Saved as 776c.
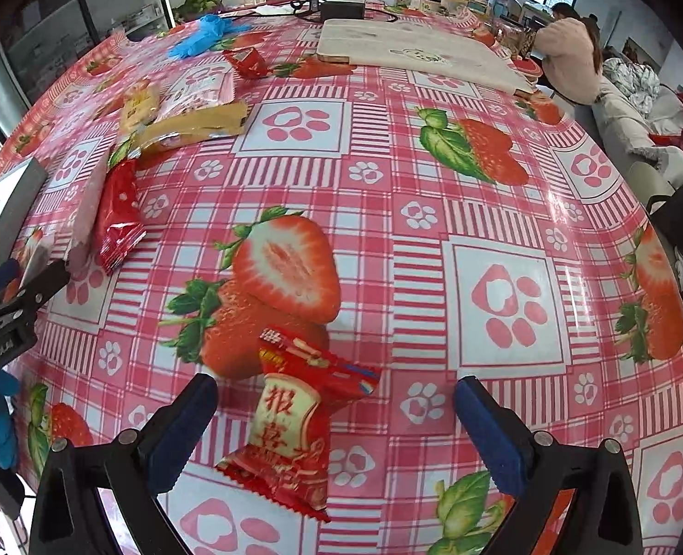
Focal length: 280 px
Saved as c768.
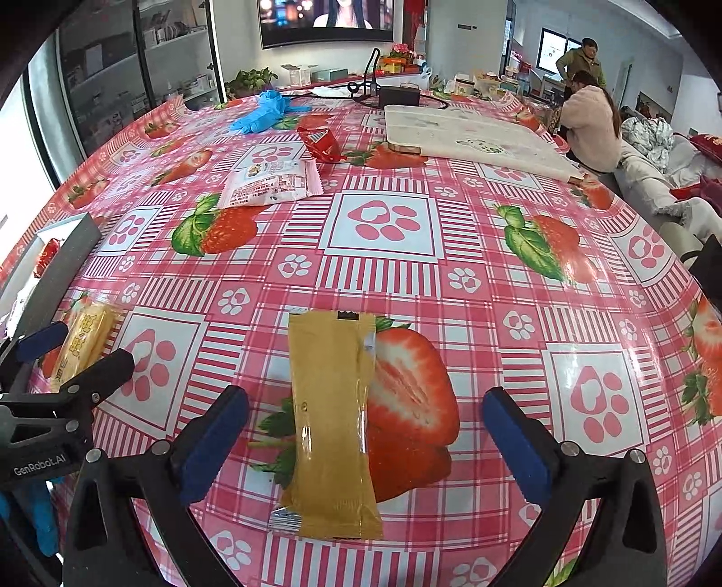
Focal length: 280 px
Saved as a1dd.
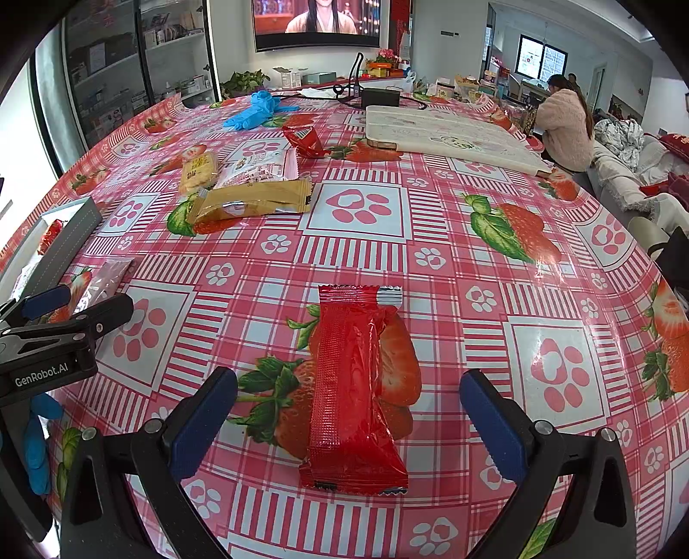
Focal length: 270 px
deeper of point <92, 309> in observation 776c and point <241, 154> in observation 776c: Point <241, 154> in observation 776c
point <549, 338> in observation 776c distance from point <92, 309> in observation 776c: 25.4 centimeters
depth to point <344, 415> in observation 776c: 10.4 centimeters
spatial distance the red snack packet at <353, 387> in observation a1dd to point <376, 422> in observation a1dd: 1.5 centimeters
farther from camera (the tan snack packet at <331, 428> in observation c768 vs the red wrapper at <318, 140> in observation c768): The red wrapper
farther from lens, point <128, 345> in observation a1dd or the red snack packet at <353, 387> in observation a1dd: Point <128, 345> in observation a1dd
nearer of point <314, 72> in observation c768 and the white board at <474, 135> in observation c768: The white board at <474, 135> in observation c768
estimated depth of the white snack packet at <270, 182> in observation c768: 18.3 centimeters
